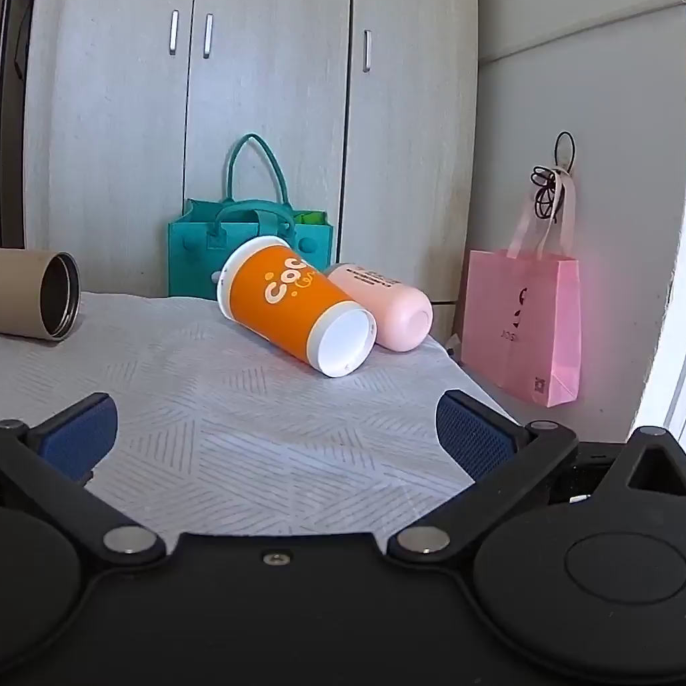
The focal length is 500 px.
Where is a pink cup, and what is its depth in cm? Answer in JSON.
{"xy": [385, 305], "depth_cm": 42.2}
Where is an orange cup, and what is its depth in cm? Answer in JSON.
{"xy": [296, 313], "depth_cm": 38.3}
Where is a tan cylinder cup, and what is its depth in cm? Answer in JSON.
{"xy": [19, 294], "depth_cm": 36.8}
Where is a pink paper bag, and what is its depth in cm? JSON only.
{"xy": [523, 327], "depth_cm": 85.6}
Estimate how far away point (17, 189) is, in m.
1.01
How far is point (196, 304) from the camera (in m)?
0.53
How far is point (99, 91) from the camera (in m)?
0.93
